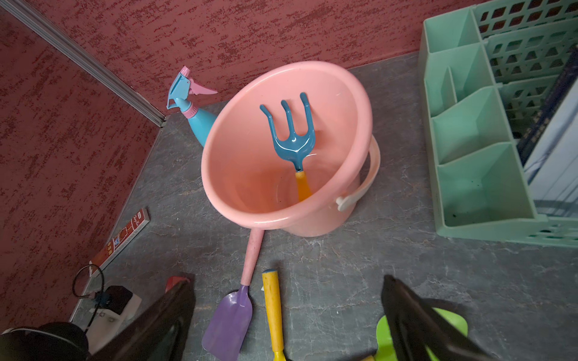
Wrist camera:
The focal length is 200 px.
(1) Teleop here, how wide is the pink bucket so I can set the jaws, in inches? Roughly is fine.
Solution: 9 inches
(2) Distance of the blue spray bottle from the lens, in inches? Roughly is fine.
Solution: 17 inches
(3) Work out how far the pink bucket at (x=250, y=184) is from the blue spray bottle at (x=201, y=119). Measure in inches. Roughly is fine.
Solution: 8 inches
